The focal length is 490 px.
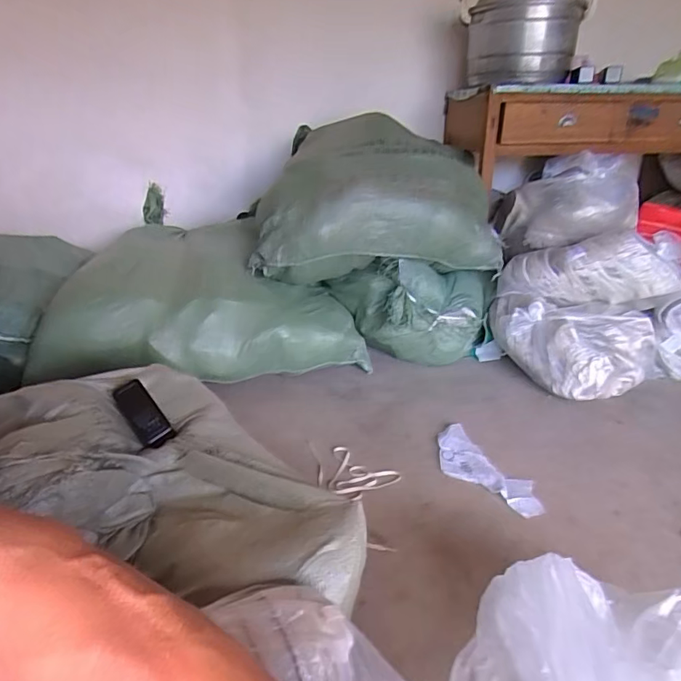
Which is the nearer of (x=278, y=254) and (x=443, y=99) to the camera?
(x=278, y=254)

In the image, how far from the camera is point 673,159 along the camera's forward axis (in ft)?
6.353

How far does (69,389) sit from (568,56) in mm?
1729

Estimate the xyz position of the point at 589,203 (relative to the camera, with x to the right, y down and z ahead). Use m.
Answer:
(0.749, -0.412, 1.467)

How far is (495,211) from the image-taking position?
1.926 metres

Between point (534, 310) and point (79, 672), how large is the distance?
4.641ft

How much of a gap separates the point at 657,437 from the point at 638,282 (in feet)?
1.463

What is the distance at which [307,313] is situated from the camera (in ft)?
4.706

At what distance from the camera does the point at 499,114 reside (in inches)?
64.33

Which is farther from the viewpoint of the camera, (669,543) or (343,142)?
(343,142)

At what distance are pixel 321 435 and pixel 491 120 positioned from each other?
1217 millimetres

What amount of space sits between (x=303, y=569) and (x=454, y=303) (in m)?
1.023

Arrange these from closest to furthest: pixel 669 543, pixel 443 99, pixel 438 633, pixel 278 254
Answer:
1. pixel 438 633
2. pixel 669 543
3. pixel 278 254
4. pixel 443 99

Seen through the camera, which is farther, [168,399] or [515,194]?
[515,194]

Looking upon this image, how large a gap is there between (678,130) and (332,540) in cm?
185.0

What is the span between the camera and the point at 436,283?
154.4 centimetres

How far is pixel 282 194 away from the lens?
61.66 inches

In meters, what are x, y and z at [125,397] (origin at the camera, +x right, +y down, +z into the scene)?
(-0.393, 0.104, 0.891)

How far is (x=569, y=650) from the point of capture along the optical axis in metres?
0.516

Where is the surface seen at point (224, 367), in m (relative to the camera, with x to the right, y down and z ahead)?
(-0.321, 0.074, 1.350)

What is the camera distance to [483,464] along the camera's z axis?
1102mm

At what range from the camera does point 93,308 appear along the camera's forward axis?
1.308 meters

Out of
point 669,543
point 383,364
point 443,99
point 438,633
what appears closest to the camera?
point 438,633
